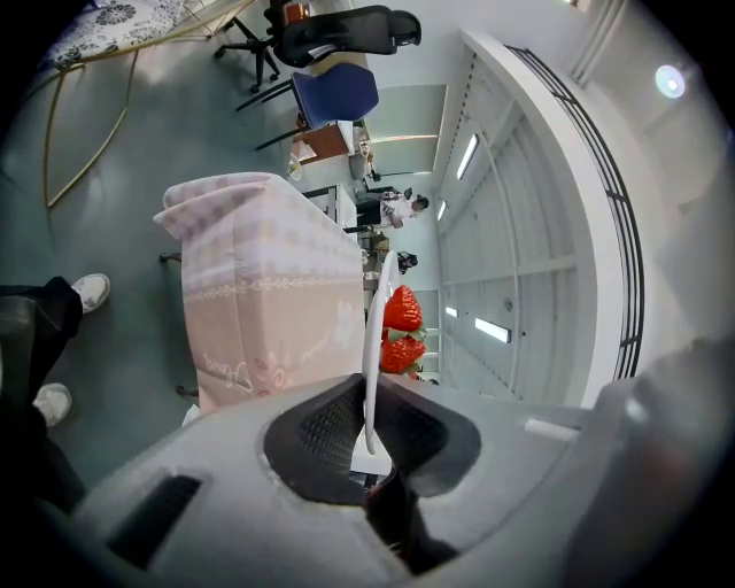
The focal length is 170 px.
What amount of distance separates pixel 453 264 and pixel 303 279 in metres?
5.461

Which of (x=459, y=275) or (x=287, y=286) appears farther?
(x=459, y=275)

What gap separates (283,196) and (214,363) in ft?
1.213

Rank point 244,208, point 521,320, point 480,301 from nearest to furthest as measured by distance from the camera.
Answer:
point 244,208 → point 521,320 → point 480,301

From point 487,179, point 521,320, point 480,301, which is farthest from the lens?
point 480,301

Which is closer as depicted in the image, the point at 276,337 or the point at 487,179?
the point at 276,337

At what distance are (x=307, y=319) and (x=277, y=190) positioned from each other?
0.267 m

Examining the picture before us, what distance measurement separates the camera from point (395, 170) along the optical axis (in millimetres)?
4932

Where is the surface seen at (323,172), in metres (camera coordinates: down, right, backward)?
(-1.865, -0.694, -2.395)

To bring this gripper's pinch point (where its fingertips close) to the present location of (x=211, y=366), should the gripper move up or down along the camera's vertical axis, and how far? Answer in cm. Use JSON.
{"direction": "down", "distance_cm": 11.3}

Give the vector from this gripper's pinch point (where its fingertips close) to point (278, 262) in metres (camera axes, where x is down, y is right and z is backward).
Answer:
(-0.103, -0.163, -0.172)

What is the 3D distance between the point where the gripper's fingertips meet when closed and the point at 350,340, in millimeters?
563

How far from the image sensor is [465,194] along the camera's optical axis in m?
3.286

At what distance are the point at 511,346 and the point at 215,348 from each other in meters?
3.509

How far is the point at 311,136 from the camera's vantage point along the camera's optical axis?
1243 mm

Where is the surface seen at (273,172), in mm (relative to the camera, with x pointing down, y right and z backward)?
(-889, -703, -1068)

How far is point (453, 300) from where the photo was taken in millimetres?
5097

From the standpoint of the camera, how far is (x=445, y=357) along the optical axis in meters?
5.240

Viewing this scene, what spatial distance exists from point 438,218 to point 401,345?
18.893 feet

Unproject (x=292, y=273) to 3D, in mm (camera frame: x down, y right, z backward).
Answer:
(-33, -146, -323)

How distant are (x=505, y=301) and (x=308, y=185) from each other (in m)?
2.991

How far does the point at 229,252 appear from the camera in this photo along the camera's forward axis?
26.1 centimetres

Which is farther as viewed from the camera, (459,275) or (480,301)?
(459,275)

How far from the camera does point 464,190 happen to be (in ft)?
10.436

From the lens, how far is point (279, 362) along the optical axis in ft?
0.869

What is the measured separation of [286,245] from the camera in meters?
0.304

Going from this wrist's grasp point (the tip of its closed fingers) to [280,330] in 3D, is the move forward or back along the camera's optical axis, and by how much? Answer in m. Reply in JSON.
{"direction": "forward", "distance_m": 0.169}
